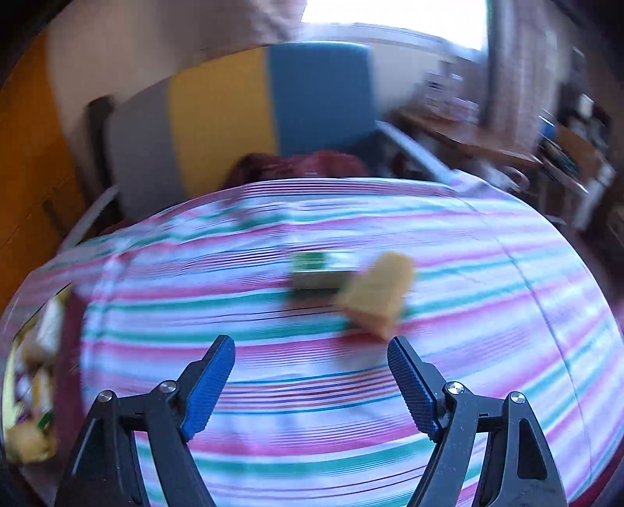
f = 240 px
the small green-and-white box @ 317,270 depth estimate	248 mm
nearer the camera, the spot at pixel 441,267 or the spot at pixel 305,201	the spot at pixel 441,267
shallower of the spot at pixel 184,193 and the spot at pixel 253,416	the spot at pixel 253,416
camera-to-spot at pixel 434,353 distance	202 mm
d(the spot at pixel 184,193, the small green-and-white box @ 317,270)	814 mm
